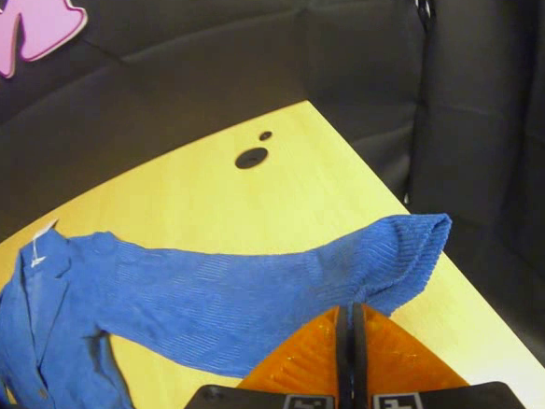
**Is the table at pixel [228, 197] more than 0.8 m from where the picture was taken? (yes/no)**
No

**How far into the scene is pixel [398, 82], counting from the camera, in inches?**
21.8 in

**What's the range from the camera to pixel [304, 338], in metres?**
0.114 m

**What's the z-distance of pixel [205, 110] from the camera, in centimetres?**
52.8 cm

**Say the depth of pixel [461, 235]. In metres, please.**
0.704 m

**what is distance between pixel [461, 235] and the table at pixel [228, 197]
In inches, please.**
26.1 in

